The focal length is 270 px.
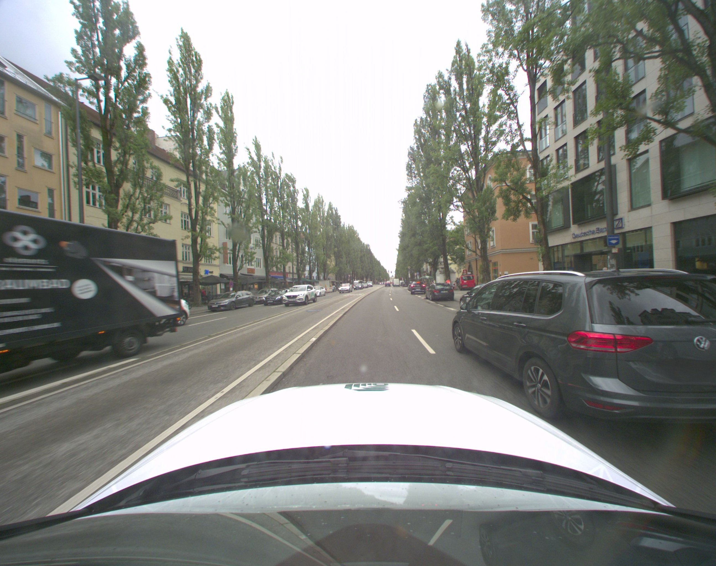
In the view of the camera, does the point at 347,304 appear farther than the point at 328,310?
Yes

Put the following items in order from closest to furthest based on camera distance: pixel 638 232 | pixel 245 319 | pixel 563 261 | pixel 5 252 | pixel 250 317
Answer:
pixel 5 252 → pixel 245 319 → pixel 250 317 → pixel 638 232 → pixel 563 261

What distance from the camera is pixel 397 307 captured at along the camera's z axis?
53.4 ft

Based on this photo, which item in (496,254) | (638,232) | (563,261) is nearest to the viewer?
(638,232)

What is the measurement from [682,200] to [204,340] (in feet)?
73.4

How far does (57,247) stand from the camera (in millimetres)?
5392

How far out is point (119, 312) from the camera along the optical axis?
6522 millimetres

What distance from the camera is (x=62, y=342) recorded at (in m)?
5.71

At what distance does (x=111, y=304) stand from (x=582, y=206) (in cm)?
3203

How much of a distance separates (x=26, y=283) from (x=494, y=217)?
87.7 ft

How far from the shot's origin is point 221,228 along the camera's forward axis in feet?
127

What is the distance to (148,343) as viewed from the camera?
24.1ft

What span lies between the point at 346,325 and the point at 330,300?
44.7ft

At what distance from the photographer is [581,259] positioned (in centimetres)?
1984

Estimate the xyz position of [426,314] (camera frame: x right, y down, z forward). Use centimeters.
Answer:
(298, 153, 1251)

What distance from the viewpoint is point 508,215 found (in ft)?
53.3

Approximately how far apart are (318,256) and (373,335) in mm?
53342

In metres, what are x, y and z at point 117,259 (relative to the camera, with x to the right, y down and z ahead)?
(-6.06, -0.54, 6.61)

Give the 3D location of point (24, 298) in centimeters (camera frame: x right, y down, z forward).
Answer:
(-605, 29, 479)

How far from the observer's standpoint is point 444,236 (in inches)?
1532

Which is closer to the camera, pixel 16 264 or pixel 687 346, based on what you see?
pixel 687 346

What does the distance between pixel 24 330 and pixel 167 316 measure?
311 centimetres

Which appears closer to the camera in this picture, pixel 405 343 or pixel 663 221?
pixel 405 343
